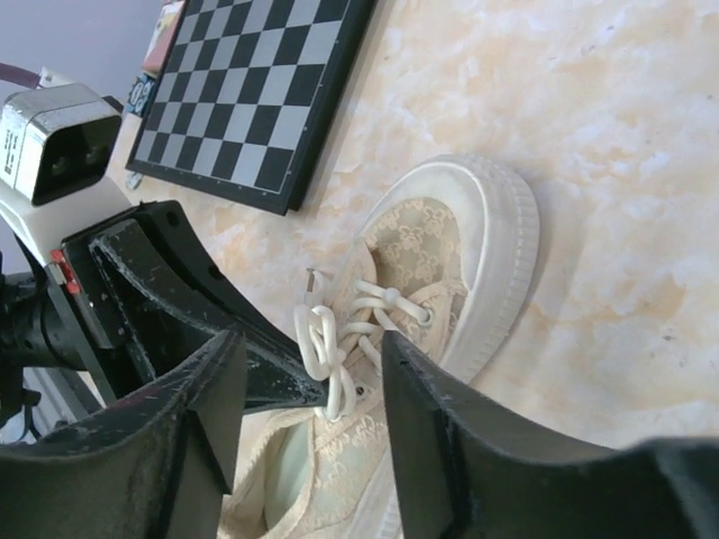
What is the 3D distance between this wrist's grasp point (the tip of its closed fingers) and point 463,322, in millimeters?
106

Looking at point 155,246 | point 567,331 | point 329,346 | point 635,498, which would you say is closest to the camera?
point 635,498

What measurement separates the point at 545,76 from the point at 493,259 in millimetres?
124

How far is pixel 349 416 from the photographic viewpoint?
231 mm

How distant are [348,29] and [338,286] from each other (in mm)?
212

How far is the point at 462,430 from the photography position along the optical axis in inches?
2.99

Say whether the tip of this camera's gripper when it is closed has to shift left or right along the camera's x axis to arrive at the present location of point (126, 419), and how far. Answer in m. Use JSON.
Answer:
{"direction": "left", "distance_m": 0.023}

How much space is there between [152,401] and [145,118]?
562mm

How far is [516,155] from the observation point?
283mm

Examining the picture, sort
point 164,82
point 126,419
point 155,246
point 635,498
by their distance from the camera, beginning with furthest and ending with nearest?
point 164,82 > point 155,246 > point 126,419 > point 635,498

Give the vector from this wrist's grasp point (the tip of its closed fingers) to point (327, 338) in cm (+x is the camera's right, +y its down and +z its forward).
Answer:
(0.2, 0.7, 5.3)

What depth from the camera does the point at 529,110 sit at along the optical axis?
28.4 centimetres

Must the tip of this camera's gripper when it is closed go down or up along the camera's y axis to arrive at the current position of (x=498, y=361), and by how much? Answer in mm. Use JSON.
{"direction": "down", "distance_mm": 27}

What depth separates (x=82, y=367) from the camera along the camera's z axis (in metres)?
0.24

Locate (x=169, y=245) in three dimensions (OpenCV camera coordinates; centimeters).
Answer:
(-8.9, -1.1, 22.1)

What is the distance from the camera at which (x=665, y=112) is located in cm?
24.1

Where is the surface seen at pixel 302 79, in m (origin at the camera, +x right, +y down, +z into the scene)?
(-0.046, -0.153, 0.389)

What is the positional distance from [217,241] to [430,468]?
391mm

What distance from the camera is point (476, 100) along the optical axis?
30.8 cm

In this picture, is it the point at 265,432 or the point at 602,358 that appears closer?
the point at 602,358

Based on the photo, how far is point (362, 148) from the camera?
35.9 centimetres

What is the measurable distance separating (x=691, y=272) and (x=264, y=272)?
0.931 feet

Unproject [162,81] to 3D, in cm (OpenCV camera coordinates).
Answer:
(-23.4, -22.3, 55.9)

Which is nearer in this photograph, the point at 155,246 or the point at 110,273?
the point at 110,273

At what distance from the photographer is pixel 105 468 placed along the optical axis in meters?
0.05

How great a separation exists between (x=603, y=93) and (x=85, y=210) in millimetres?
263

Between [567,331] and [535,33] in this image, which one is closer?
[567,331]
